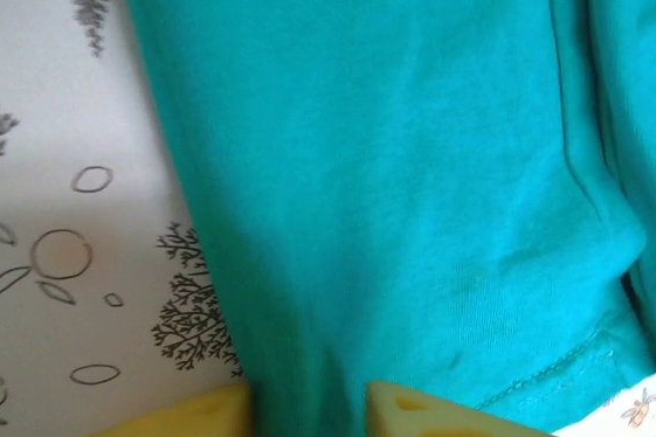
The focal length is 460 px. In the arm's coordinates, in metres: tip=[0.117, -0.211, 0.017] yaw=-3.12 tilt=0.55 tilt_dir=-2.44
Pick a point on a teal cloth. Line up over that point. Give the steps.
Teal cloth: at (389, 130)
Where the gripper would land: (308, 402)
Error right in the image ≈ 0.021 m
Error up in the image ≈ 0.056 m
Image right, in the arm's axes = (cos(yaw), sin(yaw)) = (cos(-3.12), sin(-3.12)) = (-1.000, -0.022)
Image up, in the arm's axes = (-sin(yaw), cos(yaw)) = (0.022, -1.000)
Move = error right * image right + error up * image up = 0.021 * (-1.000, -0.022) + 0.056 * (0.022, -1.000) = (-0.020, -0.056) m
New position = tip + move = (0.117, -0.211) + (-0.020, -0.056) = (0.097, -0.267) m
Distance to move = sqrt((-0.020)^2 + (-0.056)^2) = 0.059 m
Lined up already (within 0.02 m)? 0.059 >= 0.02, so no
